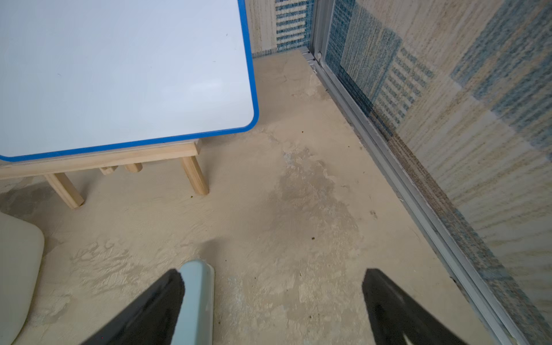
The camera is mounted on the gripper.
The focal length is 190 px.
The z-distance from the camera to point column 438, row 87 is 0.25 m.
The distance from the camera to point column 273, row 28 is 0.43 m.
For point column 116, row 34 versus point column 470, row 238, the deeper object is point column 470, row 238.
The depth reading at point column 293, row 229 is 0.25 m.
